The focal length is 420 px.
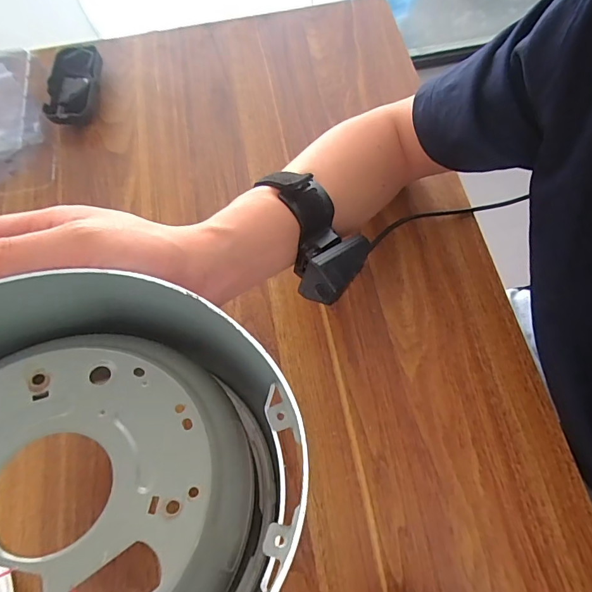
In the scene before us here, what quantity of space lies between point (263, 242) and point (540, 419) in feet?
0.919

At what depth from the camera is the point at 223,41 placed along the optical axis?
0.555 metres

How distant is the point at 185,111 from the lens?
52.3 cm

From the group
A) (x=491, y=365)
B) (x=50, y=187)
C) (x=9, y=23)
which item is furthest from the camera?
(x=9, y=23)

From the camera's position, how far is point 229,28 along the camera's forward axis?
0.566m

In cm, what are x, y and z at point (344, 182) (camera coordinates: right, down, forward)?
(4.0, -9.3, 33.5)

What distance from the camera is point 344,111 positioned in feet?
1.627

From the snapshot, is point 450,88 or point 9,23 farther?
point 9,23

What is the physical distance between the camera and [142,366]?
0.229 meters

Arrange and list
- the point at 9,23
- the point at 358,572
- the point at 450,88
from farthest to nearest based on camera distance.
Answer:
the point at 9,23 > the point at 358,572 > the point at 450,88

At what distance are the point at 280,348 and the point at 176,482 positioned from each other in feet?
0.656

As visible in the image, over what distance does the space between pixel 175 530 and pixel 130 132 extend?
0.458m

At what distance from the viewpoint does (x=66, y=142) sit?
1.674 feet

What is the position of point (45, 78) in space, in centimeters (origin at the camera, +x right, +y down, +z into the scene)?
(-31.4, -27.6, 54.1)

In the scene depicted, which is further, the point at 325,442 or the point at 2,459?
the point at 325,442

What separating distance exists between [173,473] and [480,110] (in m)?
0.290

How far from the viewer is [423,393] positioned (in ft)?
1.208

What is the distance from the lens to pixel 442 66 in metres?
1.556

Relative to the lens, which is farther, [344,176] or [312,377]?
[312,377]

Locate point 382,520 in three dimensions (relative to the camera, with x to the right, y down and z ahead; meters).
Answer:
(0.070, 0.178, 0.339)

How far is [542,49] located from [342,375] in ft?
0.928

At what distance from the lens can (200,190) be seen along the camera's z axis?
467mm
